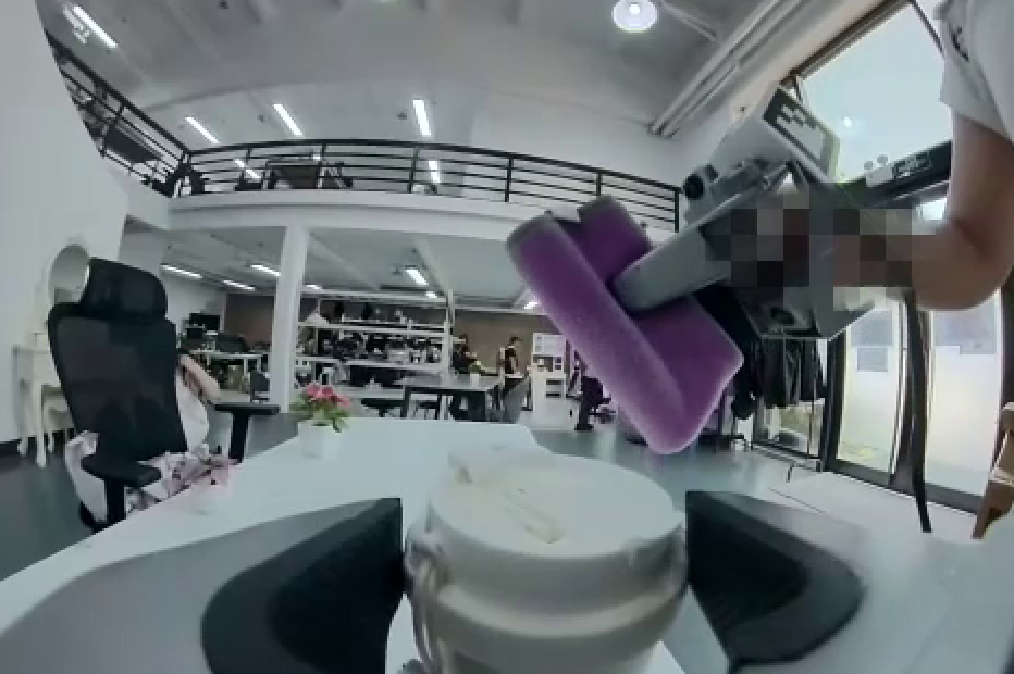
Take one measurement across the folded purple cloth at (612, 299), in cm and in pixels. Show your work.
Actual span ≈ 12.4 cm
Edges: (543, 215), (709, 416)
Span in pixels = √((709 - 543)² + (416 - 215)²) = 261 px
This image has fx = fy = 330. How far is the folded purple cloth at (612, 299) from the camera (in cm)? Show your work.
Distance from the camera = focal length × actual span / span in pixels = 330 × 12.4 / 261 = 15.7 cm
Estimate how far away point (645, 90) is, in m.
4.602
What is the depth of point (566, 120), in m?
4.554
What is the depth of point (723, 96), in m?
3.759
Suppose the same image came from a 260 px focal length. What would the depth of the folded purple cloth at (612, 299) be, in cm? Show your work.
Distance from the camera = focal length × actual span / span in pixels = 260 × 12.4 / 261 = 12.4 cm
